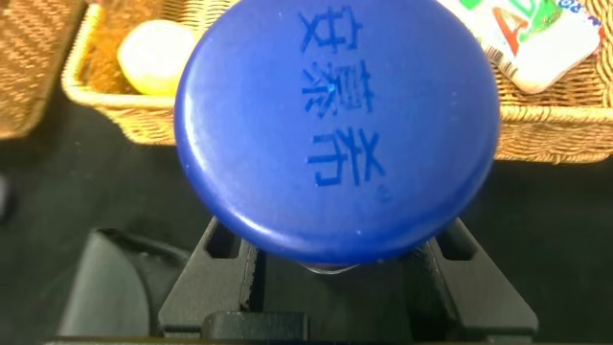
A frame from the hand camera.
- depth separation the surface at (480, 111) to the surface at (549, 310) (m): 0.12
- depth separation the surface at (291, 25) to the surface at (488, 214) (m): 0.14
- depth separation the surface at (369, 113) to the surface at (316, 325) (m): 0.14
- depth to the surface at (318, 317) (m): 0.21
- distance between the surface at (488, 214) and the surface at (291, 25) (m): 0.20
- the surface at (369, 113)–the surface at (316, 325) distance (m): 0.18
